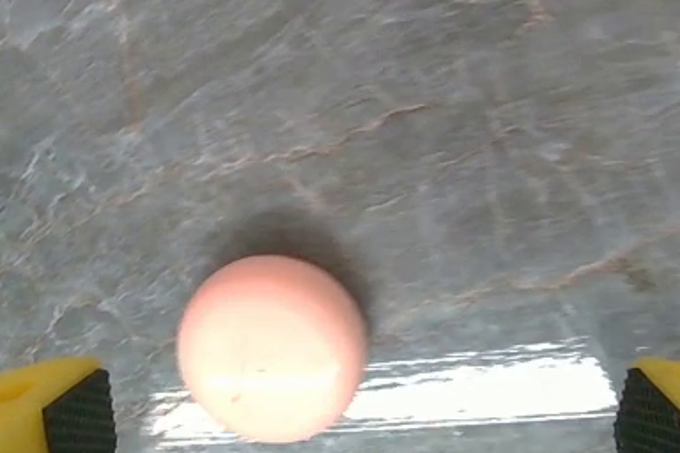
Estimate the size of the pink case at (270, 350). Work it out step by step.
Actual span ≈ 4.8 cm
Endpoints: (230, 431), (314, 263)
Apparent span = √((314 − 230)² + (431 − 263)²) = 188 px
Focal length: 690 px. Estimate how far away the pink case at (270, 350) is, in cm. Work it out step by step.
Depth = focal length × actual span / apparent span = 690 × 4.8 / 188 = 17.6 cm
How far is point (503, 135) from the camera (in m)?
0.173
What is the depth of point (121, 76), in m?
0.186
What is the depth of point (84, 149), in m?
0.191
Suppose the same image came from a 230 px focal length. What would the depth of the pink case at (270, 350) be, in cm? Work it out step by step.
Depth = focal length × actual span / apparent span = 230 × 4.8 / 188 = 5.9 cm
